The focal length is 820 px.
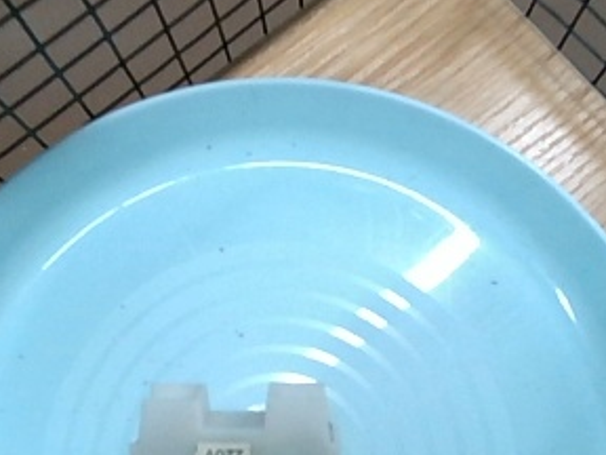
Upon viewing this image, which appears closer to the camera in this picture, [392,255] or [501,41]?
[392,255]

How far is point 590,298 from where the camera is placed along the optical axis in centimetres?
19.5

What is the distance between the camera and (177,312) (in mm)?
201

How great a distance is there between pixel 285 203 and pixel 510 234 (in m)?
0.06

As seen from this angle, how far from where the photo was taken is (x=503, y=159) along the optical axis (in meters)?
0.20

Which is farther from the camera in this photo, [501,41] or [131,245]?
[501,41]

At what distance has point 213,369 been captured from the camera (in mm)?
198

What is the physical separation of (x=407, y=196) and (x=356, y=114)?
0.079ft

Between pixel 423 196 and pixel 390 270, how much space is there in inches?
0.80

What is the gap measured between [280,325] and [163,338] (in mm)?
29

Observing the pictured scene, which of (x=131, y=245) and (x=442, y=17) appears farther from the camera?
(x=442, y=17)

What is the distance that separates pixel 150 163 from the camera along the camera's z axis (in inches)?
7.83

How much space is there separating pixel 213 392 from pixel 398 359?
4.6 cm

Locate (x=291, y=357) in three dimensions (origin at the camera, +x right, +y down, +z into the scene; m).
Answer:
(-0.003, 0.032, 0.200)

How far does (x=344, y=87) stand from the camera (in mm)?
198

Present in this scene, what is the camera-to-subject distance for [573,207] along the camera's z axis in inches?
7.59

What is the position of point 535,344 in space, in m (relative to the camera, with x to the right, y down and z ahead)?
(0.057, 0.028, 0.198)

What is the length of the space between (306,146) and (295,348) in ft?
0.16

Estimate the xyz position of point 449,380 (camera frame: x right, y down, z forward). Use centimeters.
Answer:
(3.6, 3.7, 19.9)

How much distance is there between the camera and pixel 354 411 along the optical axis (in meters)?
0.20

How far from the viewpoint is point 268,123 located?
7.94 inches
